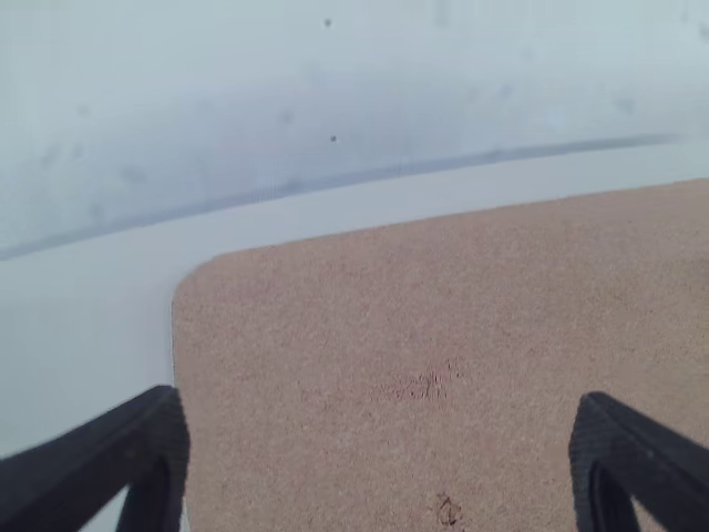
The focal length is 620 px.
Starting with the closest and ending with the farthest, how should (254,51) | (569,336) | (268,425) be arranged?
(268,425), (569,336), (254,51)

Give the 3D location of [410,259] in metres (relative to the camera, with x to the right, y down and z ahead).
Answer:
(0.017, -0.010, 0.369)

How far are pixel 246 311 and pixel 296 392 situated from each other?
0.062 meters

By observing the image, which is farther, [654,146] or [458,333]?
[654,146]

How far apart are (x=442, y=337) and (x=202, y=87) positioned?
1.418ft

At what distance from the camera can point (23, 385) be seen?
1.002 feet

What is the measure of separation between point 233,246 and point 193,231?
3.5 centimetres

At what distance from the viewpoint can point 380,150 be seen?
74.0cm

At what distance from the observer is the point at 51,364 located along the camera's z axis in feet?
1.040

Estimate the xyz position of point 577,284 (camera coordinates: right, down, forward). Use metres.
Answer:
(0.119, 0.005, 0.355)

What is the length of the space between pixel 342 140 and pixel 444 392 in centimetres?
47.2

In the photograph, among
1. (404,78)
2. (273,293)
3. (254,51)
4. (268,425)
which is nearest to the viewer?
(268,425)

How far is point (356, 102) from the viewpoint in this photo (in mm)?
679

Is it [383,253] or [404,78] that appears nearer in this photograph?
[383,253]

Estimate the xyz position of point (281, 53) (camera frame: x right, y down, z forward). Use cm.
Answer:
(-10.7, -23.7, 60.6)

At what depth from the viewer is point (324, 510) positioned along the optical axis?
0.262 m

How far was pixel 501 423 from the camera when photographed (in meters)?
0.293

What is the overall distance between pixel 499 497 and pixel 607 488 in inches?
7.70

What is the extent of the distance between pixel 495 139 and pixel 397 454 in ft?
1.887

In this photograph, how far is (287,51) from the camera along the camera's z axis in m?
0.605

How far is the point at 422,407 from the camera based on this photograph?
0.300 metres

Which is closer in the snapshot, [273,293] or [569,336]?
[569,336]

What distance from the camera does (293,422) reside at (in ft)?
0.966
